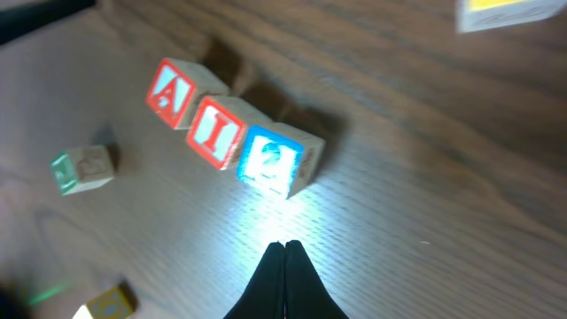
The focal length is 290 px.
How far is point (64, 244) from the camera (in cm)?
29.4
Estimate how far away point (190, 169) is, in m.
0.202
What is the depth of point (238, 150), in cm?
14.8
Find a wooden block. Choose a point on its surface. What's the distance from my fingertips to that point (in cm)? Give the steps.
Where the fingertips would meet: at (280, 263), depth ≈ 9.5 cm
Wooden block: at (282, 150), depth ≈ 13.2 cm
Forward = object depth - fingertip depth = 13.2 - 9.5 = 3.7 cm
Right of the fingertips ≈ 0.1 cm
Down from the fingertips ≈ -3.8 cm
Straight-line distance = √(forward² + right² + down²) = √(3.7² + 0.1² + (-3.8)²) = 5.3 cm
